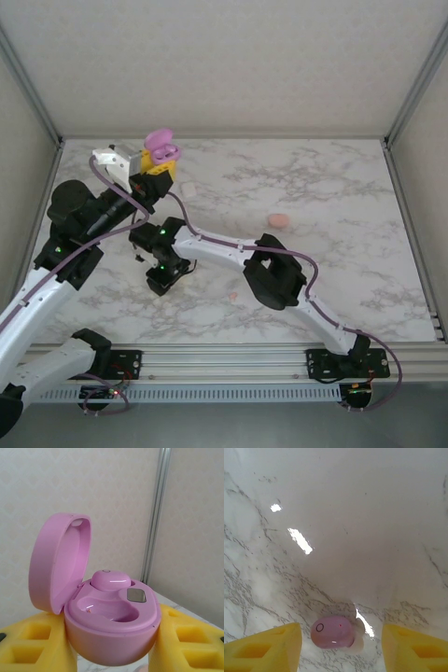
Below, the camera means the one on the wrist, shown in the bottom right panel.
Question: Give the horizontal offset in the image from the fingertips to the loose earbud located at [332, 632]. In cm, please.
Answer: 0.5 left

